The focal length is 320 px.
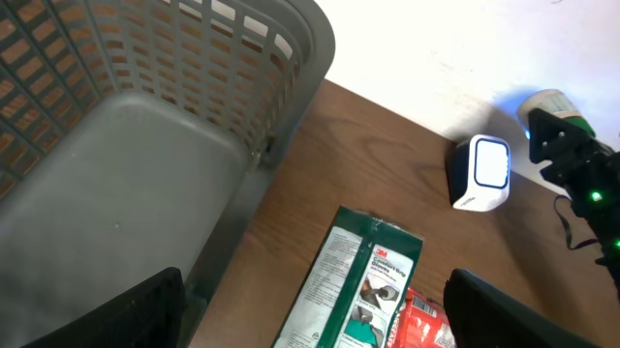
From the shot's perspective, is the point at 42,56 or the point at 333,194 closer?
the point at 42,56

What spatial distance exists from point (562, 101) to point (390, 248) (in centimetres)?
33.2

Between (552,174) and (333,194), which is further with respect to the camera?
(333,194)

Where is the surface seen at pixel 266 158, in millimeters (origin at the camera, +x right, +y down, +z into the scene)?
(-30, -11, 211)

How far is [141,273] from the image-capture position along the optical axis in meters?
0.378

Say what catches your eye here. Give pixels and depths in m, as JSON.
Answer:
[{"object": "white scanner", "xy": [482, 173], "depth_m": 0.535}, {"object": "grey basket", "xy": [291, 58], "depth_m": 0.285}]

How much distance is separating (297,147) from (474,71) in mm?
311

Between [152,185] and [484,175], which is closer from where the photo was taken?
[152,185]

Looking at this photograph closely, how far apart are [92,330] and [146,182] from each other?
40.0 centimetres

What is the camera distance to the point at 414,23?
0.470 m

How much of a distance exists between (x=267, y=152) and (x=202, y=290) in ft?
0.306

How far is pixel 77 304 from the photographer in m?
0.349

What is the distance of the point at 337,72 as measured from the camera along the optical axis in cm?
60.3

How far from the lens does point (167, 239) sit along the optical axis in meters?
0.400

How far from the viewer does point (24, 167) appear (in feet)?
1.184

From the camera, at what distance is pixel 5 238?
351mm

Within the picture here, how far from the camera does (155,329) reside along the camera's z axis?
0.083m

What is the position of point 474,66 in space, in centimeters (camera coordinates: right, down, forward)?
(25.7, -17.2, 49.6)
